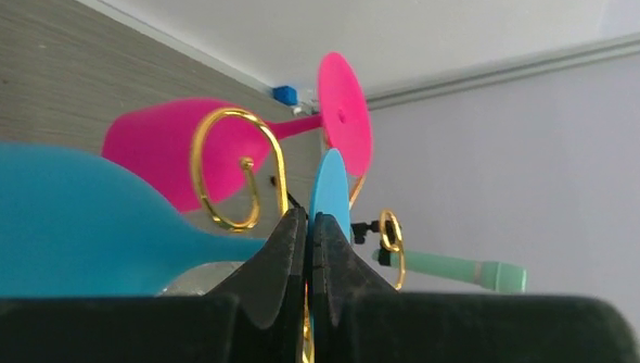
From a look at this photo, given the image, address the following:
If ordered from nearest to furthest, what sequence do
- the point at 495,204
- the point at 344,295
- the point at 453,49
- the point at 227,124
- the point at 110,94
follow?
the point at 344,295
the point at 227,124
the point at 110,94
the point at 453,49
the point at 495,204

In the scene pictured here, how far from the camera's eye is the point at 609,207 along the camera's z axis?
2.812 ft

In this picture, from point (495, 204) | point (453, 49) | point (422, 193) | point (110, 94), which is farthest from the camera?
point (422, 193)

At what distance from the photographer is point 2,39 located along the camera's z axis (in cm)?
43.7

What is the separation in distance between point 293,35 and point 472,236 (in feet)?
1.76

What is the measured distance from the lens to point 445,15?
0.70 metres

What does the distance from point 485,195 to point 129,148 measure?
2.597ft

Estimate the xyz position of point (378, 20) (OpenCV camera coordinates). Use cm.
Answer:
(8.7, -24.2, 69.3)

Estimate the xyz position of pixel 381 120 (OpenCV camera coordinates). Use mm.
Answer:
(138, -139, 1056)

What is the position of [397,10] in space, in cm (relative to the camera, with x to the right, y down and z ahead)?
(11.3, -24.9, 67.0)

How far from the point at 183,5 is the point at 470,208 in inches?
26.22

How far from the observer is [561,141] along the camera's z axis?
2.948 feet

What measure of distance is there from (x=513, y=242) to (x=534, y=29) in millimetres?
400

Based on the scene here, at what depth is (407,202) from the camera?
1016mm

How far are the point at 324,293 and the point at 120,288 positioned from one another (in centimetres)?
8.2

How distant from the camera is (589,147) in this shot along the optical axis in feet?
2.88

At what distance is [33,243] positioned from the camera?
132 millimetres

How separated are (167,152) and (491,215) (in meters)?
0.79

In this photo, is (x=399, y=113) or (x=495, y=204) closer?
(x=495, y=204)

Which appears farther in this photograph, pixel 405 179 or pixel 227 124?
pixel 405 179

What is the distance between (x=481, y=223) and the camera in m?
0.95

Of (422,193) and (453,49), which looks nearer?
(453,49)

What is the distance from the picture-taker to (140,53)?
1.967ft
